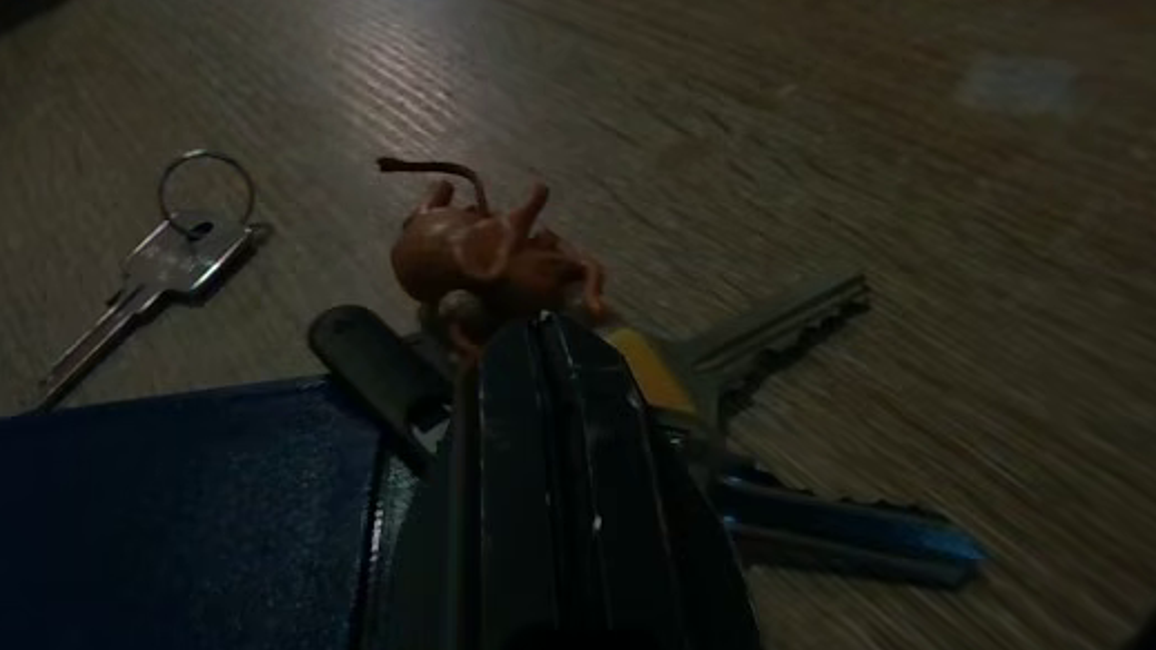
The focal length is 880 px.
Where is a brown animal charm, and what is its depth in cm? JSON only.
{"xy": [477, 266], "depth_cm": 14.4}
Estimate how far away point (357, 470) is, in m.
0.132
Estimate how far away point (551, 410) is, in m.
0.083
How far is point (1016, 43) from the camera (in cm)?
17.8
